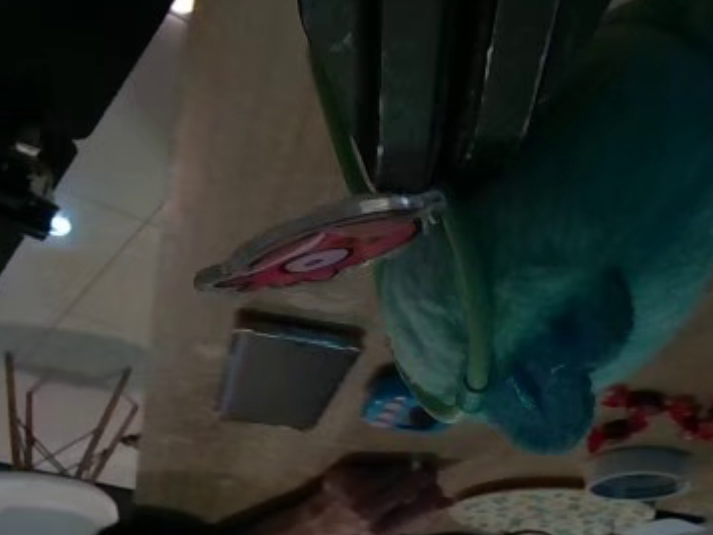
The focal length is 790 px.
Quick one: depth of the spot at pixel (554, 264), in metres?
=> 0.092 m.
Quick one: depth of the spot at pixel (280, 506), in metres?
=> 0.798 m.
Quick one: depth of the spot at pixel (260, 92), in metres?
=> 0.277 m.
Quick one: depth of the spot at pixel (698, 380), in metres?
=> 0.480 m.
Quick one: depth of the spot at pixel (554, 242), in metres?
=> 0.091 m.
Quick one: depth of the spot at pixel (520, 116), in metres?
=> 0.083 m.
